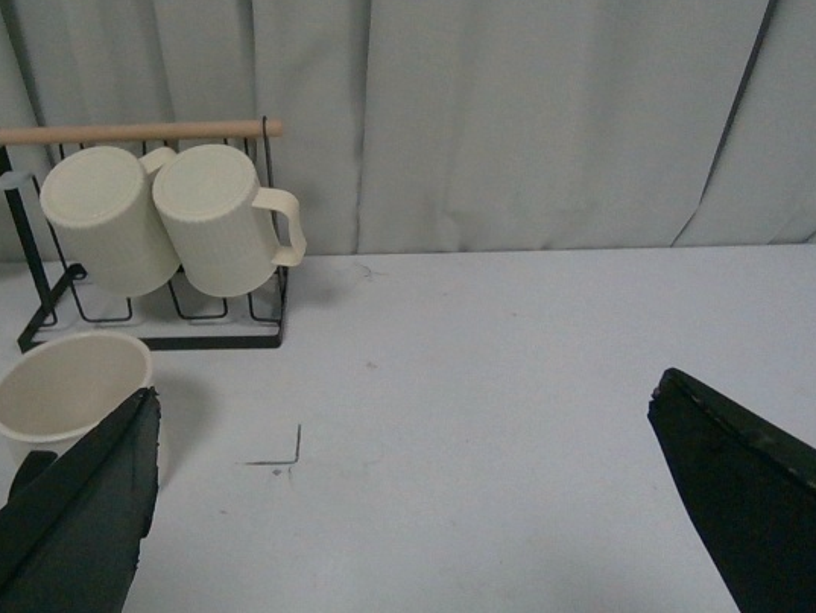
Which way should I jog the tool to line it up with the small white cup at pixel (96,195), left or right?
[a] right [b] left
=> b
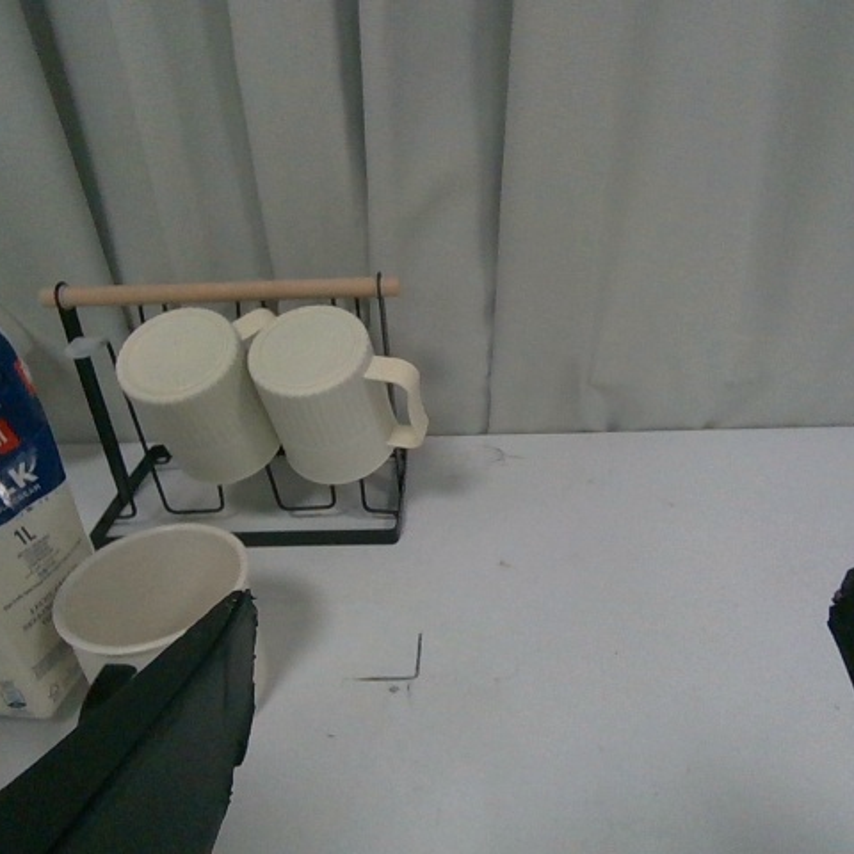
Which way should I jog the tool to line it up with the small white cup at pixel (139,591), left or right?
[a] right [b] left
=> b
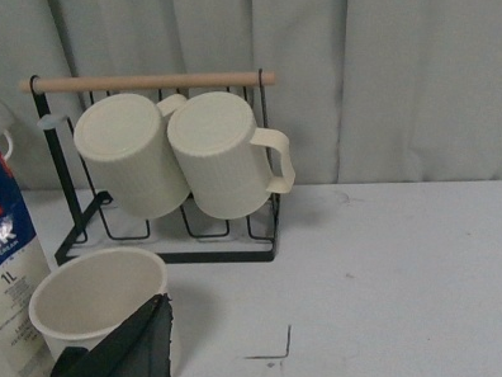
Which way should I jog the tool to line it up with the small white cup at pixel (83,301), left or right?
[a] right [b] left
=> b
